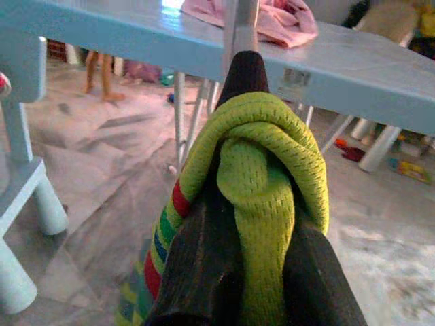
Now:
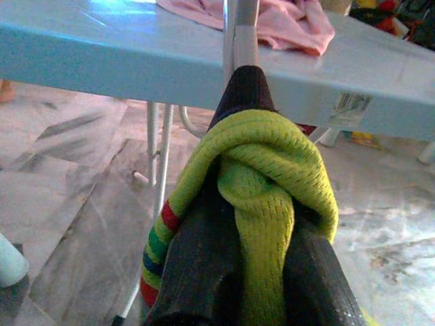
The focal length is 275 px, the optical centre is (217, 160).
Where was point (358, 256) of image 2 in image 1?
[376, 281]
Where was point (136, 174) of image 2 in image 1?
[170, 167]
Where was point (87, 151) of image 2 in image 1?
[134, 143]
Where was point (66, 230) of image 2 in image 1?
[103, 202]
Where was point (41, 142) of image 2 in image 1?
[100, 131]
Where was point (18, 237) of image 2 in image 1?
[65, 200]
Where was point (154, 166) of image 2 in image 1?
[181, 154]
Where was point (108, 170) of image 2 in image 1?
[148, 161]
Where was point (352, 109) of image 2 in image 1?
[296, 82]
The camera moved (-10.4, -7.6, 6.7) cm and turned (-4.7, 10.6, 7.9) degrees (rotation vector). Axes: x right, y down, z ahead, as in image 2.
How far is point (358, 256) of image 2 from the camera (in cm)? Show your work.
In image 1: (376, 281)
Lens distortion: small
With the camera's turn undone = (376, 281) rotated by (4.7, -10.6, -7.9) degrees = (322, 229)
Shift in x = 322 - 358 = -36 px
Pixels from centre = 322 - 217 = 105 px
Depth = (focal length * move right - pixels from centre * move ahead) / shift = (275 * (-10.4) - 105 * 6.7) / (-36) = (-2860 - 703.5) / (-36) = -3563.5 / (-36) = 99.0 cm
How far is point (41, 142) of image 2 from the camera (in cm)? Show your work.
In image 1: (100, 131)
Lens distortion: small
With the camera's turn undone = (100, 131) rotated by (4.7, -10.6, -7.9) degrees = (27, 126)
Shift in y = 126 - 142 = -16 px
Pixels from centre = 126 - 160 = -34 px
Depth = (focal length * move down - pixels from centre * move ahead) / shift = (275 * (-7.6) - (-34) * 6.7) / (-16) = (-2090 - (-227.8)) / (-16) = -1862.2 / (-16) = 116.4 cm
